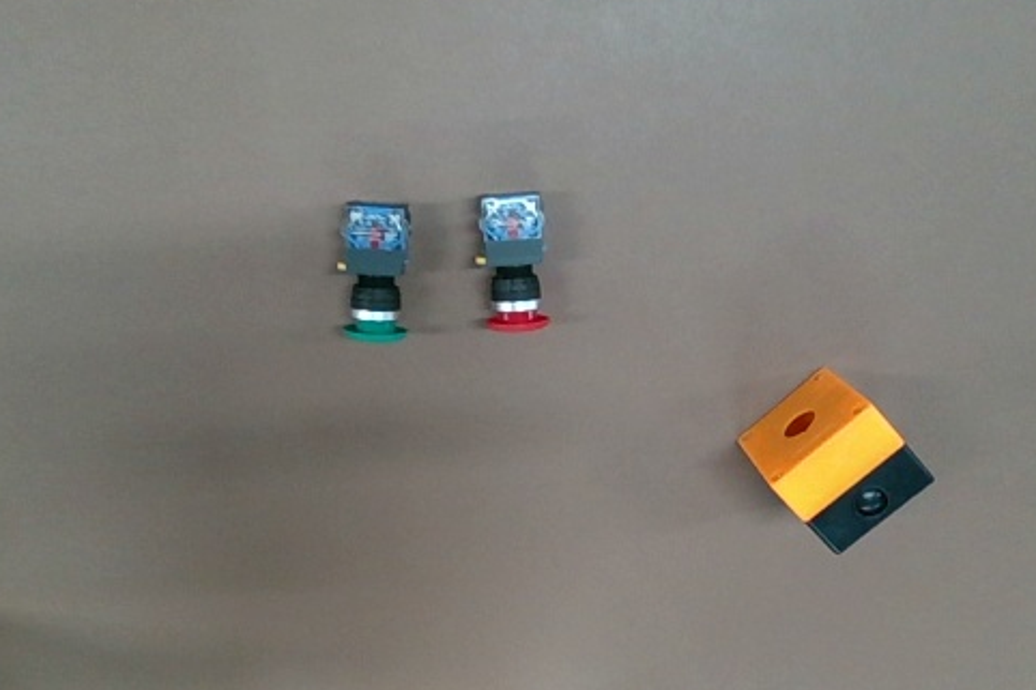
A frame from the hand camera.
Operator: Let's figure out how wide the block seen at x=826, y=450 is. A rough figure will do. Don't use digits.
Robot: Seven centimetres.
